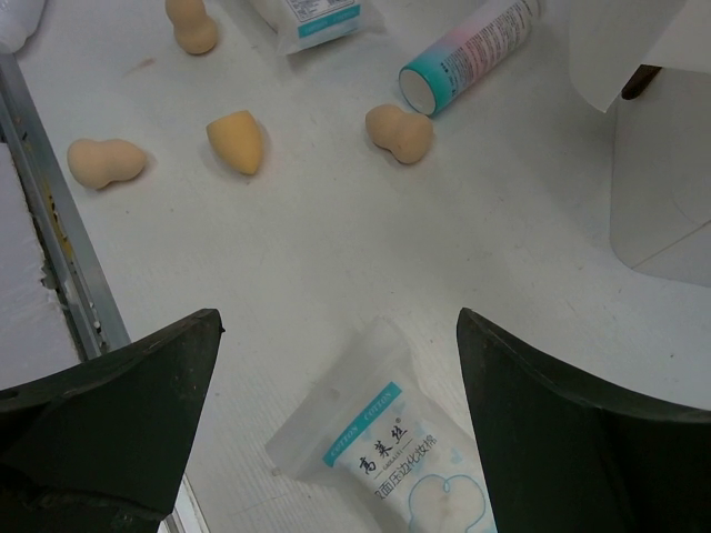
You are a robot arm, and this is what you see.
Should a rope on the bottle at (470, 50) be pulled leftwards to centre it in the frame?
=> yes
In a horizontally flipped copy of this photo, which side of the bottle at (470, 50) would the packet at (302, 22) be on: right or left?
=> right
